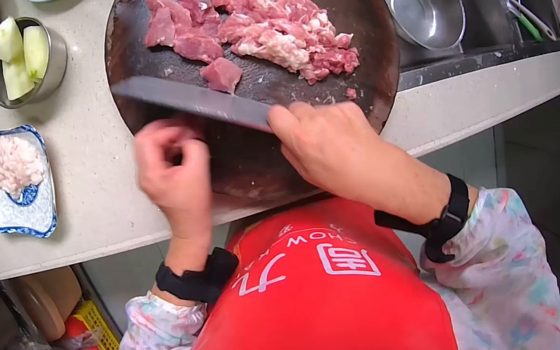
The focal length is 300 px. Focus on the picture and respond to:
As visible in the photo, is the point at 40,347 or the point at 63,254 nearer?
the point at 63,254

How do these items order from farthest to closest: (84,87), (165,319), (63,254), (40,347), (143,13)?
1. (40,347)
2. (63,254)
3. (84,87)
4. (143,13)
5. (165,319)

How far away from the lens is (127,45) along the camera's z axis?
305mm

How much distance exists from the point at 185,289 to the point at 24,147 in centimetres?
33.5

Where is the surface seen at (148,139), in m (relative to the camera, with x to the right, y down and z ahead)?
(-0.122, -0.034, 0.255)

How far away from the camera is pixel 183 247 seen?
11.16 inches

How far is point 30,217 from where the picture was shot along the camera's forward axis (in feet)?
1.156

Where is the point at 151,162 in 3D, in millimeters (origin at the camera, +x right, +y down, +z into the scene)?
(-118, -11, 254)

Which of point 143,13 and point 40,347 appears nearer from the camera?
point 143,13

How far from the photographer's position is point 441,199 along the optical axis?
9.00 inches

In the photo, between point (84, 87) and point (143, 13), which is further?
point (84, 87)

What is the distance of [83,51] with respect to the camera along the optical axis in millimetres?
334

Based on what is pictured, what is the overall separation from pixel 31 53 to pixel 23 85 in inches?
2.05

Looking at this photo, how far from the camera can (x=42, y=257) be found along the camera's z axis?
1.254 ft

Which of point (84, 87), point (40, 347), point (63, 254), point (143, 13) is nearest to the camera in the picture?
point (143, 13)

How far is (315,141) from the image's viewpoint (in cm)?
23.2

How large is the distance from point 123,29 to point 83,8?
120mm

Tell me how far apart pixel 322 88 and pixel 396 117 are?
0.486 feet

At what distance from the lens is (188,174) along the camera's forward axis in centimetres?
26.9

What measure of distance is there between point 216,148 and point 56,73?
0.276m

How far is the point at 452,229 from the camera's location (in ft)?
0.745

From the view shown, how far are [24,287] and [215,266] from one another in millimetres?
1034

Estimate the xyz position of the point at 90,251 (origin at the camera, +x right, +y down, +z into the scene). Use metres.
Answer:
(-0.299, 0.125, 0.391)
